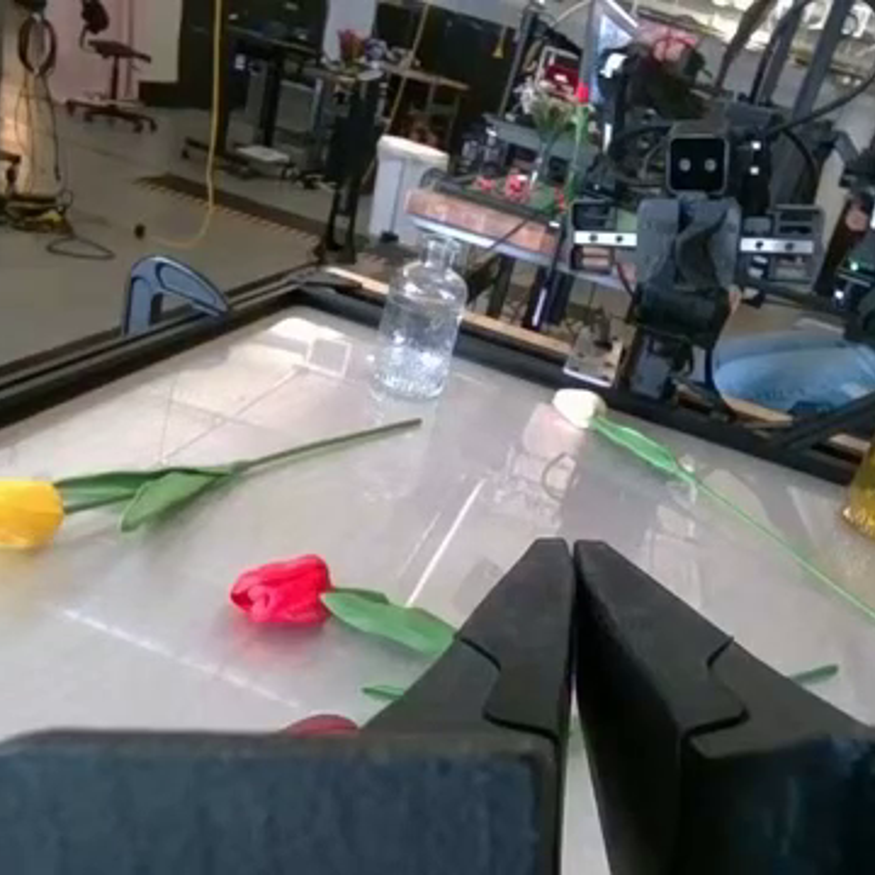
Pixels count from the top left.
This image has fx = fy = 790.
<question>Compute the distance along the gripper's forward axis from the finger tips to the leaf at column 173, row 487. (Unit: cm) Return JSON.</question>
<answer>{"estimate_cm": 30}</answer>
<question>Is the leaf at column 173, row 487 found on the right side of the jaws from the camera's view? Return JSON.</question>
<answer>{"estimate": false}</answer>
